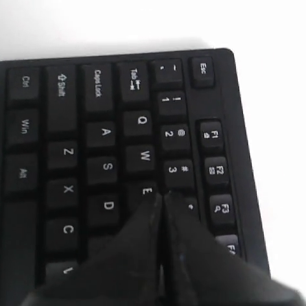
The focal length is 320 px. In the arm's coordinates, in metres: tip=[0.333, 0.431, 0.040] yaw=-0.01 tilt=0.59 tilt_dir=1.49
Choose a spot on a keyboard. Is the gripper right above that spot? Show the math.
Keyboard: at (107, 130)
Where the gripper would land: (154, 228)
Offset right in the image ≈ -0.025 m
Offset up in the image ≈ 0.049 m
Image right, in the arm's axes = (cos(yaw), sin(yaw)) = (cos(-0.01), sin(-0.01)) = (1.000, -0.010)
Image up, in the arm's axes = (-sin(yaw), cos(yaw)) = (0.010, 1.000)
Move = offset right * image right + offset up * image up = -0.025 * (1.000, -0.010) + 0.049 * (0.010, 1.000) = (-0.025, 0.049) m
Goal = tip + move = (0.333, 0.431) + (-0.025, 0.049) = (0.308, 0.480) m
Length of the move = sqrt((-0.025)^2 + 0.049^2) = 0.055 m
Lined up (within 0.02 m)? 0.055 >= 0.02, so no
